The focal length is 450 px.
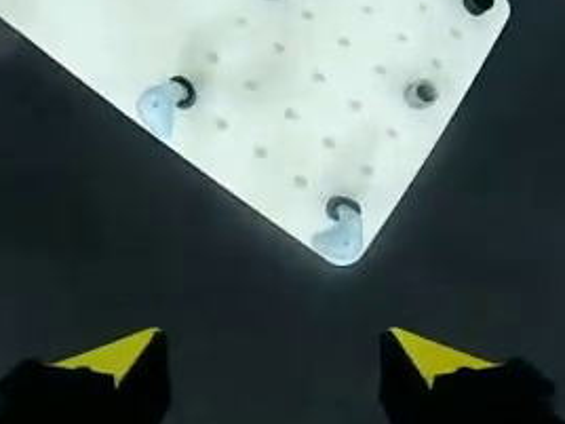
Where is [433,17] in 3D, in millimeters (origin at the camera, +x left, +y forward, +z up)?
(-70, 185, 89)

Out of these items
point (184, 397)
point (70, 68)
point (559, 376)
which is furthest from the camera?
point (559, 376)

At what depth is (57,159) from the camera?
0.174 m

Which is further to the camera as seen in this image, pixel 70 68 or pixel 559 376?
pixel 559 376

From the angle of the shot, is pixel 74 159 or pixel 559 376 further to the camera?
pixel 559 376

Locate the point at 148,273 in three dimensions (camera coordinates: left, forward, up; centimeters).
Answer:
(5.7, 18.3, -2.7)

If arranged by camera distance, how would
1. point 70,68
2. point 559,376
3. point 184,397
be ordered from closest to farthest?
point 70,68 < point 184,397 < point 559,376

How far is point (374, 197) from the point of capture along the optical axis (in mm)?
188

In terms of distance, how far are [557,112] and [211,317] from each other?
204 millimetres

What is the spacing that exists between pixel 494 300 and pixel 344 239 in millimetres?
90

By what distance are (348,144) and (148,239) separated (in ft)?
0.306

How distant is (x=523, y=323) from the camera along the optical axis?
210mm

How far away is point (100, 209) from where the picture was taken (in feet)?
0.586

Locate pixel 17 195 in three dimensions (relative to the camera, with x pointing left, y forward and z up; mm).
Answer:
(117, 173, 6)

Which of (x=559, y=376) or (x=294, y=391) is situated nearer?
(x=294, y=391)

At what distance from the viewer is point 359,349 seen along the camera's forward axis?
0.649ft

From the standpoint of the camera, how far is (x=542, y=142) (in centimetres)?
20.3

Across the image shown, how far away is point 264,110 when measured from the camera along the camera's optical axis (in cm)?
17.8

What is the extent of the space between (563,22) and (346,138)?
0.154 m

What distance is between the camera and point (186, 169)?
180mm

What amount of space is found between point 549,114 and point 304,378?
18.3 centimetres

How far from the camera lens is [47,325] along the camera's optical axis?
179 mm

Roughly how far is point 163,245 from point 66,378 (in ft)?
0.310
